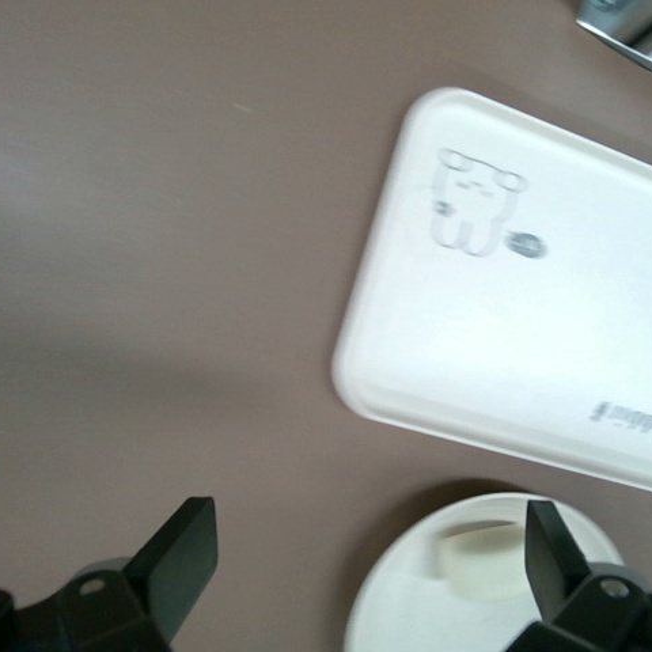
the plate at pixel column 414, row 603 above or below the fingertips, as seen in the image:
below
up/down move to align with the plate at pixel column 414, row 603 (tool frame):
down 0.13 metres
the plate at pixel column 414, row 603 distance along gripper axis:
0.17 metres
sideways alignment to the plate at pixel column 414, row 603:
right 0.02 metres
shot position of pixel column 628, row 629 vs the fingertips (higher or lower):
lower
